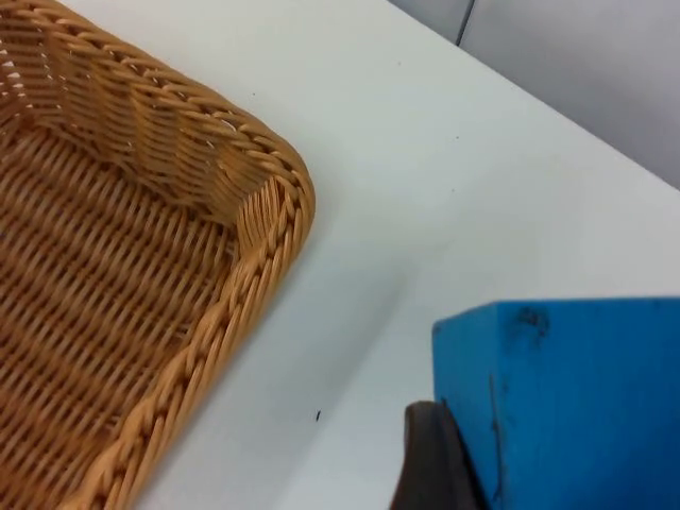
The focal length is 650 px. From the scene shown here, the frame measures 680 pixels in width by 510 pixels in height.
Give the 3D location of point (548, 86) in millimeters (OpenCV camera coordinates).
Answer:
(125, -111, 389)

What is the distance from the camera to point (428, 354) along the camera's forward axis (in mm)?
305

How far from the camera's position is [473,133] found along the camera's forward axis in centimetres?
34.6

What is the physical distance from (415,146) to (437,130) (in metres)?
0.015

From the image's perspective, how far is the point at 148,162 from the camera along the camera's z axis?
12.08 inches

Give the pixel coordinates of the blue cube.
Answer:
[568, 398]

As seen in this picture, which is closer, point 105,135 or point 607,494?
point 607,494

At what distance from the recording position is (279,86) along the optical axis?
349mm

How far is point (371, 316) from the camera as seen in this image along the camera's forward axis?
310mm

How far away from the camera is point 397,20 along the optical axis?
368 mm

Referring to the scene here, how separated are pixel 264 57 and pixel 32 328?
183mm

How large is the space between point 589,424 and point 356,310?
230 millimetres

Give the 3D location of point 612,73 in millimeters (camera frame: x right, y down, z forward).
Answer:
(148, -108, 354)

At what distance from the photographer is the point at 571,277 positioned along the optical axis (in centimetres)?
32.2

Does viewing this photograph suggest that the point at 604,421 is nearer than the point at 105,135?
Yes

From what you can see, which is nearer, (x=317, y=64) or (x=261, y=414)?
(x=261, y=414)

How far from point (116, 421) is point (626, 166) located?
28.2 centimetres

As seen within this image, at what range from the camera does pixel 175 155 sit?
29.4cm
